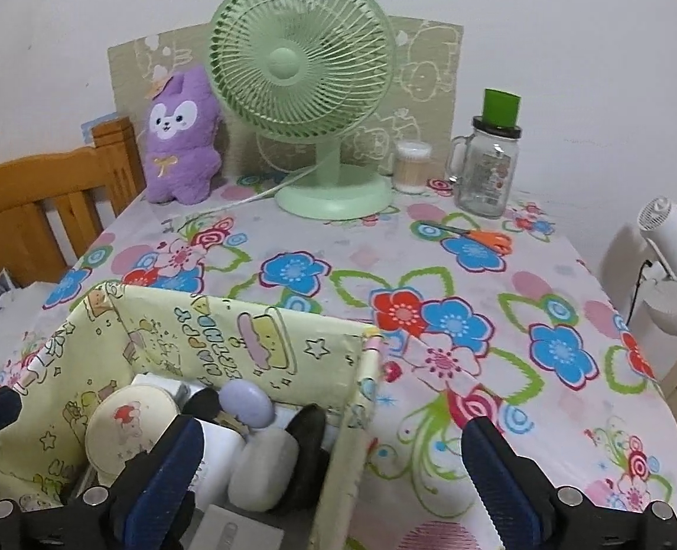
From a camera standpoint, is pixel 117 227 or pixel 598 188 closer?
pixel 117 227

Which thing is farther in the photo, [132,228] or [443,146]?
[443,146]

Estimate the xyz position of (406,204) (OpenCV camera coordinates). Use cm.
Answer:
(9.8, -10.4, 52.0)

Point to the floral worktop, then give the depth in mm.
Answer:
[542, 390], 261 mm

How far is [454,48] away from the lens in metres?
0.483

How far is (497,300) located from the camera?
0.355 metres

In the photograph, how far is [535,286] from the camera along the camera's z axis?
1.236ft

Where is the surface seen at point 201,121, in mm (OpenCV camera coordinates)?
(-203, -237, 489)

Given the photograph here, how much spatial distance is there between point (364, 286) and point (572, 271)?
0.934ft

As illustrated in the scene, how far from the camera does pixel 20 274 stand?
69.4 cm

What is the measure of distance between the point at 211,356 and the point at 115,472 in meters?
0.099

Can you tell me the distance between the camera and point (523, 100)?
0.521 meters

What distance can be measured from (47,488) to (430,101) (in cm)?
66.8

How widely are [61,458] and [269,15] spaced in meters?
0.425

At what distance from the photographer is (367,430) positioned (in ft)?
0.472

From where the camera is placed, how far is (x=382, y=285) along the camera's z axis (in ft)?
1.217

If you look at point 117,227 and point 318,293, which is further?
point 117,227

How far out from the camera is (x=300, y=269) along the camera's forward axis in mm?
390
